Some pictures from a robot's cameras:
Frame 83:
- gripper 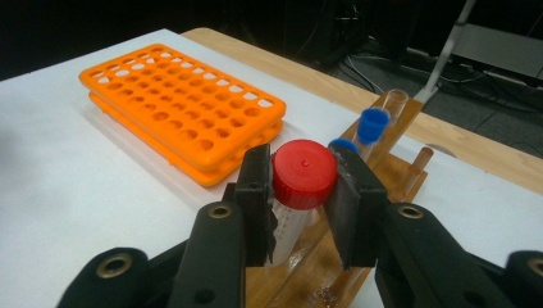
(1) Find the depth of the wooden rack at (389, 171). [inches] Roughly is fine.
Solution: Around 11 inches.
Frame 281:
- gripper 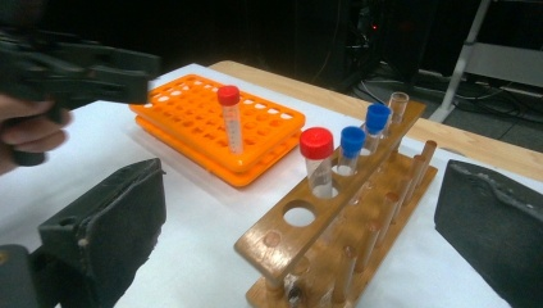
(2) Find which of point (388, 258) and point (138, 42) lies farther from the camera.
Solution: Point (138, 42) is farther.
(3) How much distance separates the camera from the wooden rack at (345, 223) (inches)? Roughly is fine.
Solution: The camera is 10 inches from the wooden rack at (345, 223).
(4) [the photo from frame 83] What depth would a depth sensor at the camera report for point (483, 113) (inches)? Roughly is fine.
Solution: Looks like 58 inches.
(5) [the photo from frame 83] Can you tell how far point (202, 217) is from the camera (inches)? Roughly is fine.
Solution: Estimated at 3 inches.
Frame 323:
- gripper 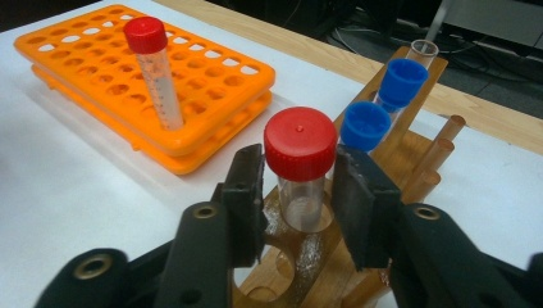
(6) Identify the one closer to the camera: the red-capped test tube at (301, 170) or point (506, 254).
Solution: the red-capped test tube at (301, 170)
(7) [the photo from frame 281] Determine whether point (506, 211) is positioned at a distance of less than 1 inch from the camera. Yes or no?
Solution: No.
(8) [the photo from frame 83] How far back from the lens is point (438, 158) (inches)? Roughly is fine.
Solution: That's 13 inches.
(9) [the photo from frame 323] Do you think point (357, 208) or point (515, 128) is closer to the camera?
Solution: That would be point (357, 208).
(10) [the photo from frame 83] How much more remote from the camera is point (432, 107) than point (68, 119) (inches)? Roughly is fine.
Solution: My estimate is 45 inches.
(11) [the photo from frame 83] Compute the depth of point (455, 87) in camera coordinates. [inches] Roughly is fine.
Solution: The depth is 64 inches.
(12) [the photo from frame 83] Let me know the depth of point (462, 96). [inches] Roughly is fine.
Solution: Somewhere near 62 inches.
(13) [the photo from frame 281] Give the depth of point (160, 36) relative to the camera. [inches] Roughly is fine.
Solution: About 49 inches from the camera.
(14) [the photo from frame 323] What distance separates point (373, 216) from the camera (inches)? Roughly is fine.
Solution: Around 3 inches.
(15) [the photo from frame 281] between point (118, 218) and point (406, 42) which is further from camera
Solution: Point (406, 42), it's more distant.
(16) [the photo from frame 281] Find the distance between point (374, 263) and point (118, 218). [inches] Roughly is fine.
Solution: Around 8 inches.
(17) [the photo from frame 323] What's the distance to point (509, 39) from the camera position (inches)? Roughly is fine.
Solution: The camera is 49 inches from point (509, 39).
